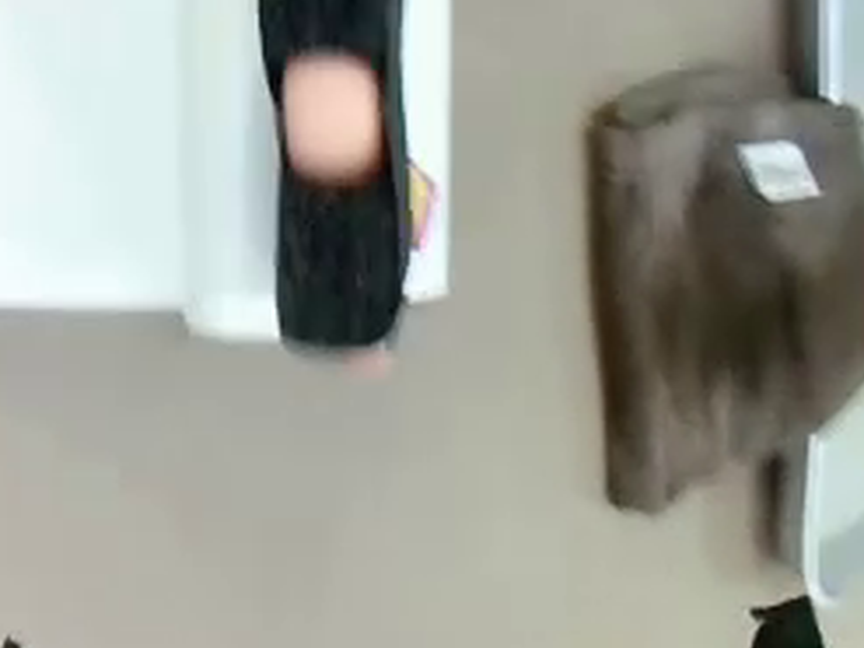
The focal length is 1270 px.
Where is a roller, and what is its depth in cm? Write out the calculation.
Pixel: (323, 117)
Edges: (274, 105), (399, 100)
Apparent span = √((399 - 274)² + (105 - 100)²) = 125 px
Actual span ≈ 2.0 cm
Distance = focal length · actual span / apparent span = 1270 · 2.0 / 125 = 20.3 cm
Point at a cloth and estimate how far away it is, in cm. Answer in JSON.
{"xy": [732, 285], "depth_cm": 49.4}
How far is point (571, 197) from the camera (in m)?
0.463
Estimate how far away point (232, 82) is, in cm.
25.6
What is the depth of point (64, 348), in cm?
33.6
